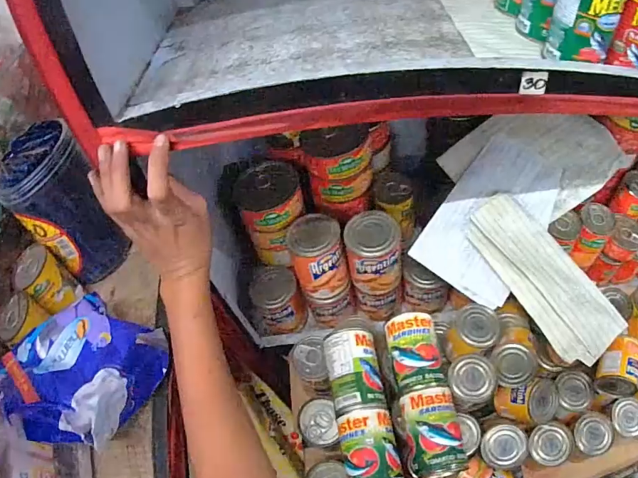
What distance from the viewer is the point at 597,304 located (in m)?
0.407

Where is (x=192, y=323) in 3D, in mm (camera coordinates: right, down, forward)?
(-107, 65, 348)

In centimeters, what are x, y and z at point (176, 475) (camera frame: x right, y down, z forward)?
(-13.6, 19.3, 32.7)

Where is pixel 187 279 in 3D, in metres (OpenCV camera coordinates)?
(-0.115, 0.032, 0.368)

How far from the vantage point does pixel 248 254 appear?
0.596 meters

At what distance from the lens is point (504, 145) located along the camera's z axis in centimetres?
49.8

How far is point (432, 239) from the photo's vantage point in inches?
19.54

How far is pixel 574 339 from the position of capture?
39.4 cm

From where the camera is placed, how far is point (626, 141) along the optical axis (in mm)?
473

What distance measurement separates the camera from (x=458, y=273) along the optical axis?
1.555ft

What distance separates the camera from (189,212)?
0.350 metres

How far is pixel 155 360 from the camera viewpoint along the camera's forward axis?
0.362 metres
